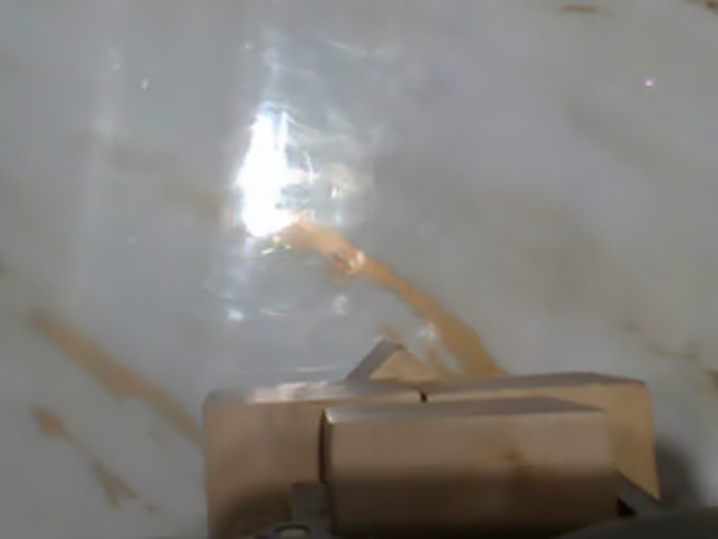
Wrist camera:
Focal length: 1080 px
distance from point (77, 20) to point (576, 172) (centimeters): 16.4
distance from point (347, 373) to point (70, 530) (centimeters): 9.7
depth at point (466, 199) (centimeters): 34.2
depth to point (77, 20) (centimeters): 33.4
point (87, 497) ↔ point (318, 280) distance (centimeters): 9.7
point (87, 497) camera depth (centimeters): 32.6
point (318, 280) camera depth (centimeters): 33.6
point (70, 530) distance from lens (centimeters): 32.5
